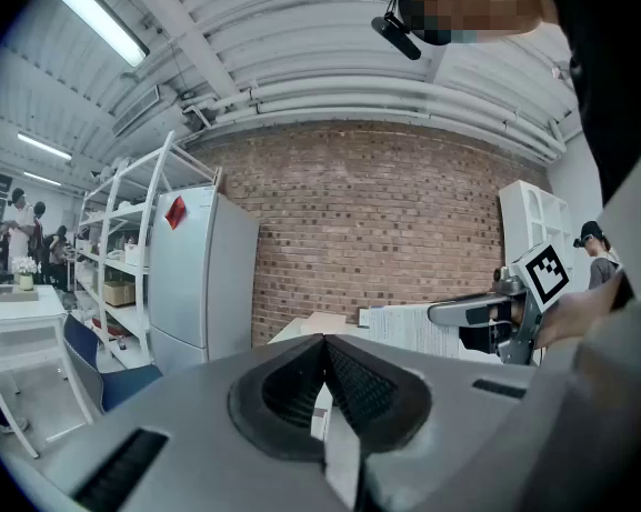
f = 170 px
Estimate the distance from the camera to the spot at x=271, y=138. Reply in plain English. Estimated at 4.6 ft.
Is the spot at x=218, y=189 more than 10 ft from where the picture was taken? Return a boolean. False
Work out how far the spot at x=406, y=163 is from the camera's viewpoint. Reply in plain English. Its depth is about 4.0 ft.
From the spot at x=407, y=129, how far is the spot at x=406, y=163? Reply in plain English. I'd say 1.3 ft.
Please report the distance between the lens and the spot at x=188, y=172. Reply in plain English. I'd say 3.7 ft.
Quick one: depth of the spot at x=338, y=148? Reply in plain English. It's about 4.3 ft away.
